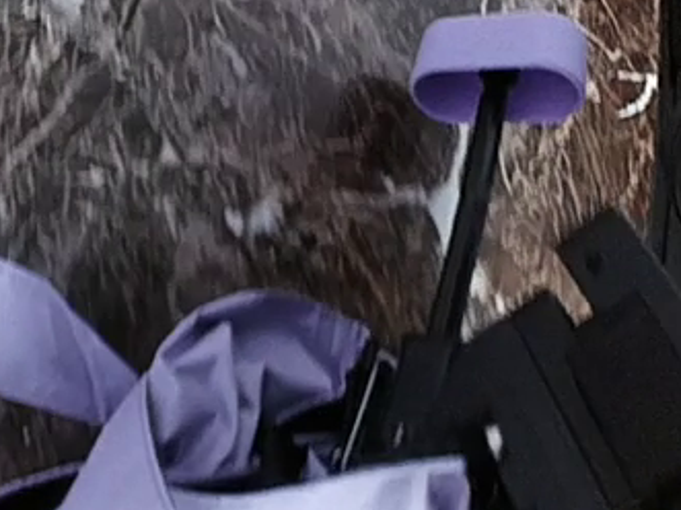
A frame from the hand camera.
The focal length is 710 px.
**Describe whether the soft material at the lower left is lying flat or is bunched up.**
It is bunched up, with raised folds and creases.

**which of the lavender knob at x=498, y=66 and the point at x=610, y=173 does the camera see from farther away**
The point at x=610, y=173

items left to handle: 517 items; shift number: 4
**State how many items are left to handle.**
There are 517 items left to handle.

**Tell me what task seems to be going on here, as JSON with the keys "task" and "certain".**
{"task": "handling a piece of soft material with a gripper", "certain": false}

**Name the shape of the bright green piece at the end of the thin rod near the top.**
It's lavender, not green; a rounded oblong.

